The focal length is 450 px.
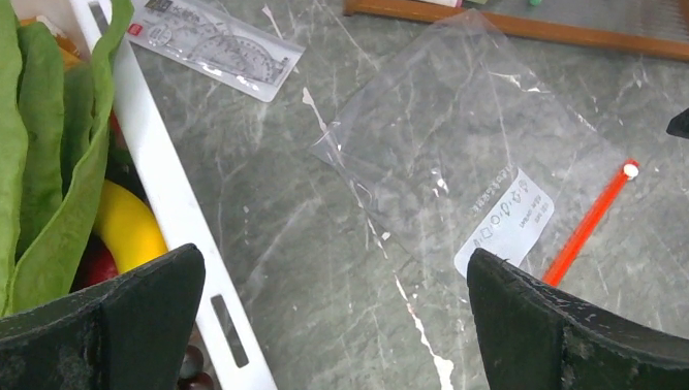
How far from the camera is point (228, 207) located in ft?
1.306

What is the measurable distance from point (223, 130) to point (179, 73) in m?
0.078

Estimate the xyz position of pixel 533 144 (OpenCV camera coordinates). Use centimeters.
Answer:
(20.6, -5.4, 48.2)

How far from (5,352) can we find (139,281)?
0.043m

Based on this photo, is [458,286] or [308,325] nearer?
[308,325]

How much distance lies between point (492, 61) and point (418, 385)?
0.369m

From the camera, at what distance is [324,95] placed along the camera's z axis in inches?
18.26

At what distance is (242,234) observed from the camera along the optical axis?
390 mm

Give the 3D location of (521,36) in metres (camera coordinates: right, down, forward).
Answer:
(0.216, -0.193, 0.541)

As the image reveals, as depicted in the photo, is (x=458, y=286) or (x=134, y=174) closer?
(x=134, y=174)

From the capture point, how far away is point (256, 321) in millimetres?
363

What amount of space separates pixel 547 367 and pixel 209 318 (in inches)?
6.87

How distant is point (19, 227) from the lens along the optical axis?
0.206 metres

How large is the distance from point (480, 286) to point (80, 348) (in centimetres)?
10.2

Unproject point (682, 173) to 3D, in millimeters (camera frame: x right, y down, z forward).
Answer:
(388, -24, 500)

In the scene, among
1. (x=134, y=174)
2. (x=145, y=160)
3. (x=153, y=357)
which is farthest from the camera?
(x=134, y=174)

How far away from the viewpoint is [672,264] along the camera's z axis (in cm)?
44.8

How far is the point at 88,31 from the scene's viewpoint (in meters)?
0.276

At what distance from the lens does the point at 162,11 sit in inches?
18.40

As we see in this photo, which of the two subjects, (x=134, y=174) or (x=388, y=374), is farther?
(x=388, y=374)

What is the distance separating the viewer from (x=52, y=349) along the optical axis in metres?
0.076

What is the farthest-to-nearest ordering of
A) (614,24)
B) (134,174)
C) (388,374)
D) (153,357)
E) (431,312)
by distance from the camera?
(614,24) → (431,312) → (388,374) → (134,174) → (153,357)

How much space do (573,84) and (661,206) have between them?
171mm
